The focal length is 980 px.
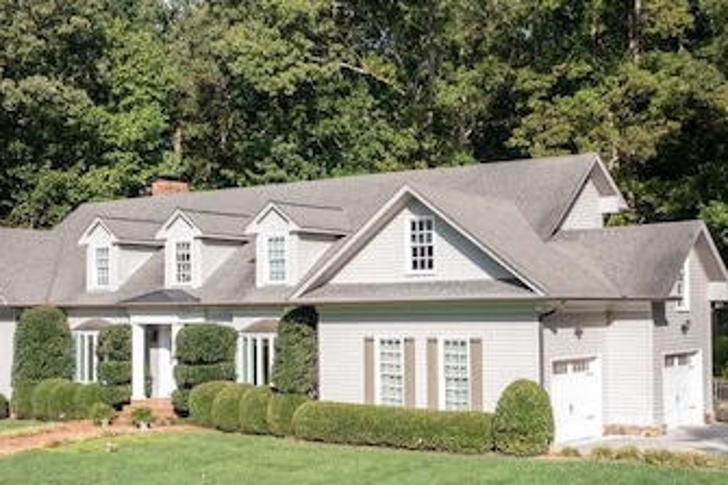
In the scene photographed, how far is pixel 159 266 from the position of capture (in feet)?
106

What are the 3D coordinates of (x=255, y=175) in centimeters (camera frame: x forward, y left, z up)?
(4686, 523, 323)

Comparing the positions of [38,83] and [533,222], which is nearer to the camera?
[533,222]

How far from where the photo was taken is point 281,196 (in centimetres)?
3310

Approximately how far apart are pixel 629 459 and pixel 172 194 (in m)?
24.4

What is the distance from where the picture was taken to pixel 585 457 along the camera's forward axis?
19.3 m

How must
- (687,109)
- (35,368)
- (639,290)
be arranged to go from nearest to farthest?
(639,290) → (35,368) → (687,109)

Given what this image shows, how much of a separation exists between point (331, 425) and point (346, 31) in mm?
29362

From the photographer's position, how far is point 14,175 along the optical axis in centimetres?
4301

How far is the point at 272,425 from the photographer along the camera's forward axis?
23357mm

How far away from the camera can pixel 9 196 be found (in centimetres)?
4372

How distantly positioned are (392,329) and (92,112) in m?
26.1

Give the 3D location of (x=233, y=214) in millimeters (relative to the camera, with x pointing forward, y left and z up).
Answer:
(32646, 4370, 942)

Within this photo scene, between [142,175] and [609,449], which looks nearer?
[609,449]

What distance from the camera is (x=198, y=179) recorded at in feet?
168

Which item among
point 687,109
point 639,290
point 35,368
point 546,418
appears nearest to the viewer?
point 546,418

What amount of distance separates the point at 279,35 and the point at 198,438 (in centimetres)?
2574

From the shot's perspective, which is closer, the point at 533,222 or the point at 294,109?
the point at 533,222

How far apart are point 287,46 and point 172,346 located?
18911mm

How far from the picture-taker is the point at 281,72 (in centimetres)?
4452

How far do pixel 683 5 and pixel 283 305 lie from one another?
901 inches

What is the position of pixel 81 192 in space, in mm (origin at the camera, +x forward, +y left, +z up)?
(44177, 12812, 2260)

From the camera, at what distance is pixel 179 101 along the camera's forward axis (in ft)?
169
